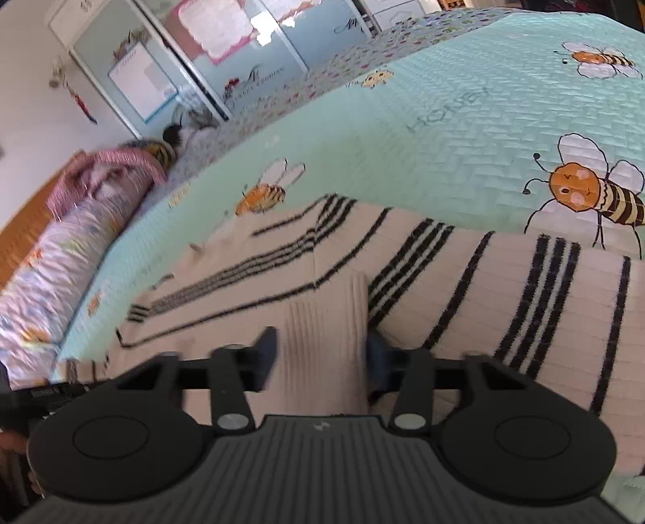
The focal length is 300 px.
- Please tell me whether the pink checked cloth at [131, 158] or the sweater at [504, 290] is farther from the camera.
Options: the sweater | the pink checked cloth
- the pink checked cloth
- Please tell me whether pixel [176, 71] or pixel [123, 189] is farther from the camera.
Options: pixel [176, 71] | pixel [123, 189]
- pixel [176, 71]
- Please tell me whether pixel [400, 365] or pixel [130, 46] is farther from the camera.
Options: pixel [400, 365] | pixel [130, 46]
- pixel [130, 46]
- Please tell me whether pixel [220, 65] or pixel [541, 195] is farther from the camera.
Options: pixel [220, 65] | pixel [541, 195]
- pixel [220, 65]
